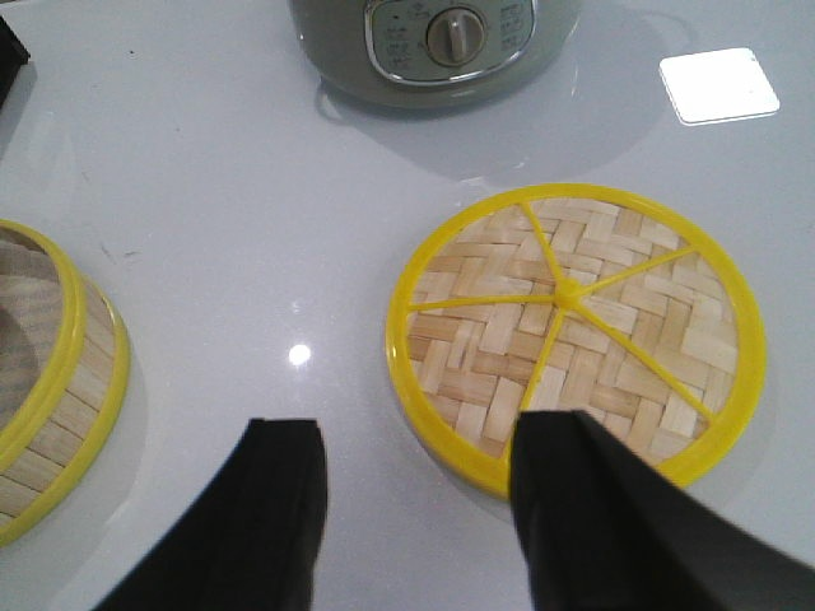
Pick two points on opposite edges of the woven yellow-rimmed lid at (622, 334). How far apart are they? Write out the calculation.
Real span ≈ 21.8 cm
Opposite edges: (386, 350), (762, 326)
Span in pixels = √((762 − 386)² + (350 − 326)²) = 377 px
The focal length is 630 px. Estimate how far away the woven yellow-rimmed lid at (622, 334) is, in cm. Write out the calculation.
Distance from the camera = focal length × real span / span in pixels = 630 × 21.8 / 377 = 36.4 cm
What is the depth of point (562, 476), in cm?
9.0
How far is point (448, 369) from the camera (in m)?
0.366
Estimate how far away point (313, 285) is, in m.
0.446
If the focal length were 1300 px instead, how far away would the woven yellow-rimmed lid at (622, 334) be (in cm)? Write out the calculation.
Distance from the camera = focal length × real span / span in pixels = 1300 × 21.8 / 377 = 75.2 cm
